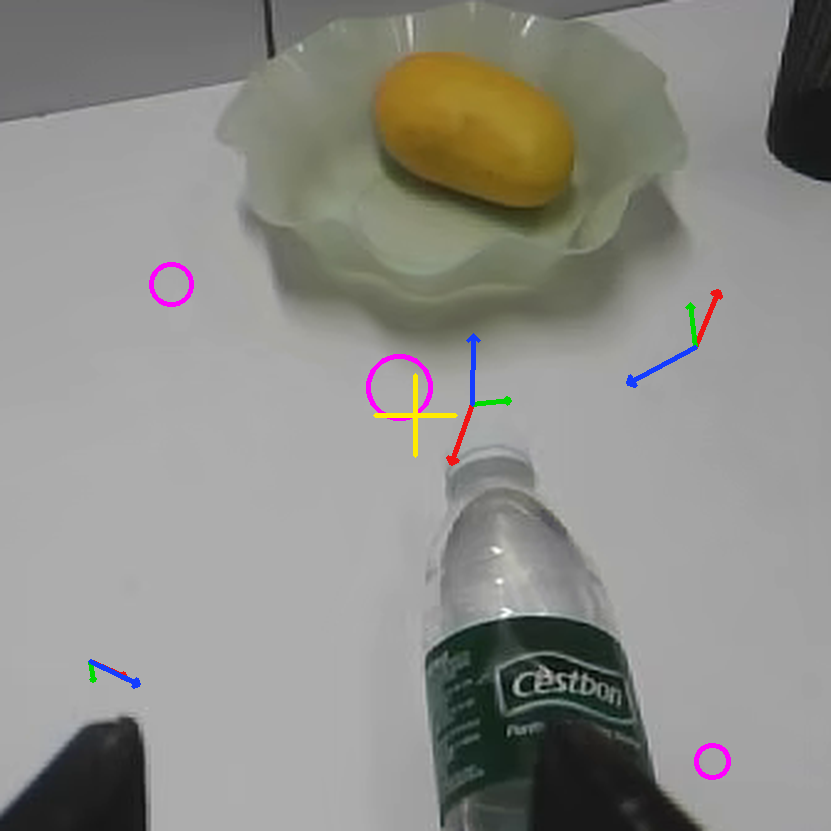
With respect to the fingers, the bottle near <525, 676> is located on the right.
